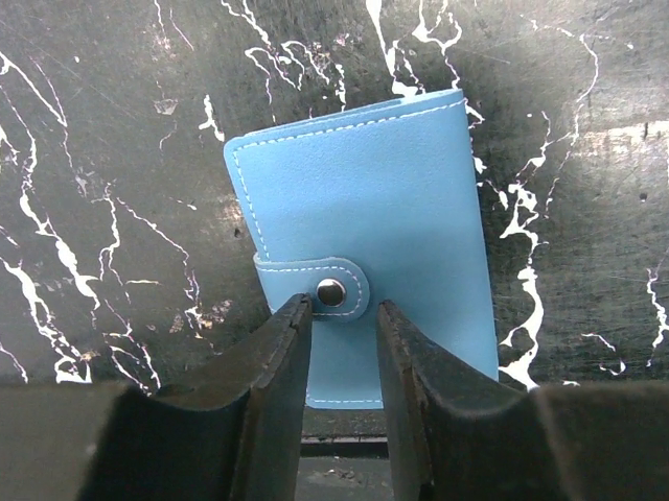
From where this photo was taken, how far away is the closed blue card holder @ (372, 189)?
13.2 centimetres.
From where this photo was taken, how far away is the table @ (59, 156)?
18.5 centimetres.
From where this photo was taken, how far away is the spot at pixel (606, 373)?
16.7 centimetres.
